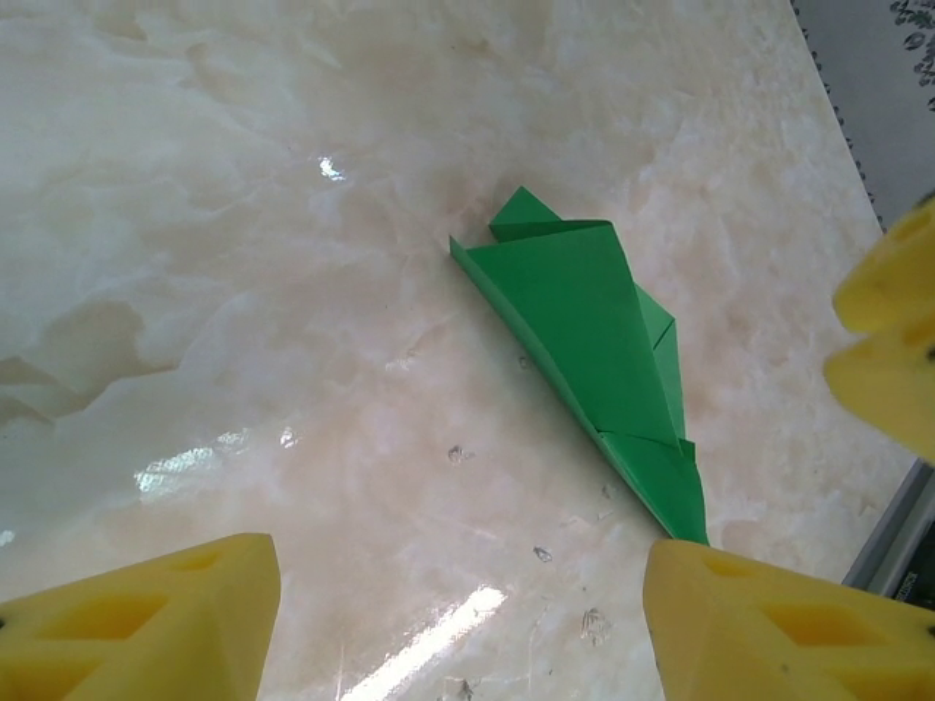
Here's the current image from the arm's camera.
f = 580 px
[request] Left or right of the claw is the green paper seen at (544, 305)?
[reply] Pretty sure it's right.
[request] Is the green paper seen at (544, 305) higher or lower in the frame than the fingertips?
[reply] The green paper seen at (544, 305) is higher in the frame.
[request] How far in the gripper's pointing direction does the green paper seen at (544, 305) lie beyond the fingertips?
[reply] Around 13.9 centimetres forward.
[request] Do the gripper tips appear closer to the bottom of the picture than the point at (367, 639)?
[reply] No.
